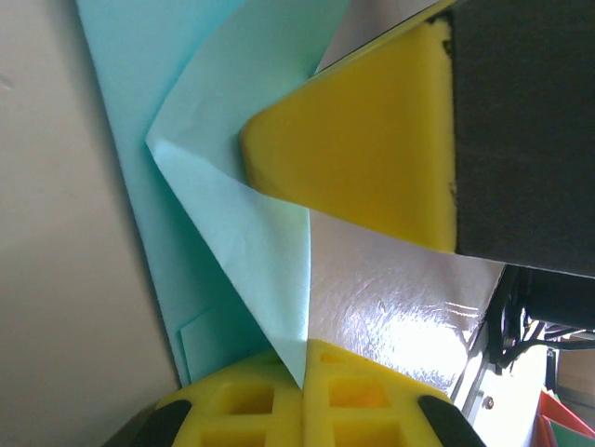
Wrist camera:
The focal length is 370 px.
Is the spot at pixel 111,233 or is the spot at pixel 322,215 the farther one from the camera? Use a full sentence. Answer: Of the spot at pixel 111,233 and the spot at pixel 322,215, the one farther from the camera is the spot at pixel 322,215.
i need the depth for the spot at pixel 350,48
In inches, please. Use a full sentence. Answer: In camera coordinates, the spot at pixel 350,48 has a depth of 4.4 in.
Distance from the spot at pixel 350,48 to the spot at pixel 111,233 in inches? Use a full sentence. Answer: Taking depth into account, the spot at pixel 111,233 and the spot at pixel 350,48 are 3.5 in apart.
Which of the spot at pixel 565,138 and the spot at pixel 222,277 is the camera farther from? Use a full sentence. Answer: Between the spot at pixel 565,138 and the spot at pixel 222,277, the one lying at greater depth is the spot at pixel 222,277.
